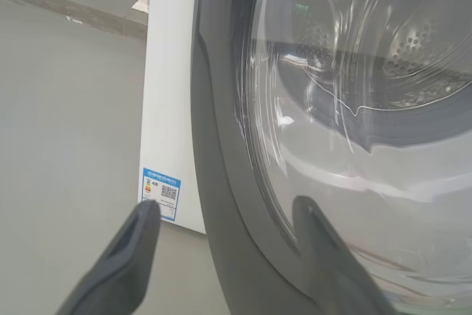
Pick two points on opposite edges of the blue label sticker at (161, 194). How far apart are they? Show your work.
Actual size ≈ 6.1 cm
Edge pixels: (141, 191), (178, 198)
Apparent size = √((178 − 141)² + (198 − 191)²) = 38 px
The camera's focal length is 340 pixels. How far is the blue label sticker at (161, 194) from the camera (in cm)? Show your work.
Distance = focal length × actual size / apparent size = 340 × 6.1 / 38 = 54.6 cm
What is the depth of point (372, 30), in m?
0.39
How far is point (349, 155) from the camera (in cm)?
45.7
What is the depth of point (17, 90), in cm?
80.0
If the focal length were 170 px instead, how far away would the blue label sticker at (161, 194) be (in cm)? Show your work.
Distance = focal length × actual size / apparent size = 170 × 6.1 / 38 = 27.3 cm
